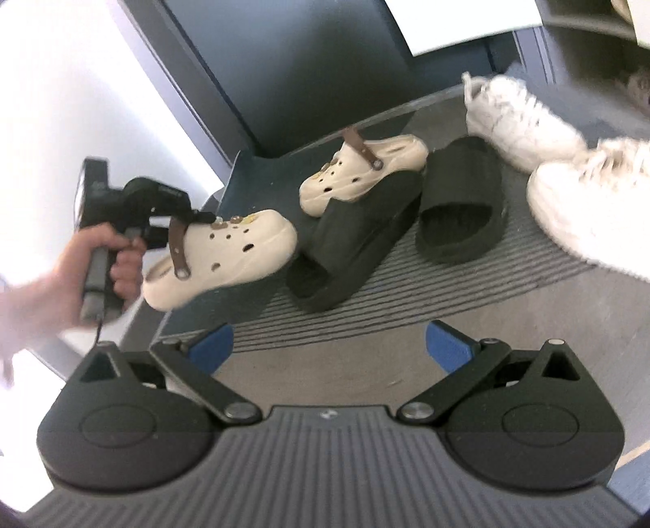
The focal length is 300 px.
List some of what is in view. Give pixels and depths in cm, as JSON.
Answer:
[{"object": "matching clog", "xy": [362, 173], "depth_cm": 51.6}, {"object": "ribbed mat", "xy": [467, 284], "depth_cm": 30.6}, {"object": "dark door", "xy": [284, 61], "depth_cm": 80.6}]

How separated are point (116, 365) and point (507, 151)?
51.3 centimetres

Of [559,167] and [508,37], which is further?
[508,37]

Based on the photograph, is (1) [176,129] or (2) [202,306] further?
(1) [176,129]

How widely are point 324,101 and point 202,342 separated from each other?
95.0cm

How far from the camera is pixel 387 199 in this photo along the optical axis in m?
0.438

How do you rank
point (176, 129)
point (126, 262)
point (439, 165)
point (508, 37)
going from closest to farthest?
point (126, 262) < point (439, 165) < point (508, 37) < point (176, 129)

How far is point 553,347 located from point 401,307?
0.263 m

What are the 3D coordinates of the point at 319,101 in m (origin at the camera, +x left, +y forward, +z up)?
(0.040, 0.886, 0.495)

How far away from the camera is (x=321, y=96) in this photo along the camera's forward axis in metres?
0.877

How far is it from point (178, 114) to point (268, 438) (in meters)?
0.943

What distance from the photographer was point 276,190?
80.6 centimetres

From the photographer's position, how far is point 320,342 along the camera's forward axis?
0.356 m

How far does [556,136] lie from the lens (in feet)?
1.027

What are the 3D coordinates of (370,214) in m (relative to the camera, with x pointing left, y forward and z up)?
(-0.051, 0.408, 0.055)

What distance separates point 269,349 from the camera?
390mm

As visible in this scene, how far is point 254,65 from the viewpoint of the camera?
2.683 ft

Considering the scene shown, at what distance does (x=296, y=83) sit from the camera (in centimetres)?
85.2
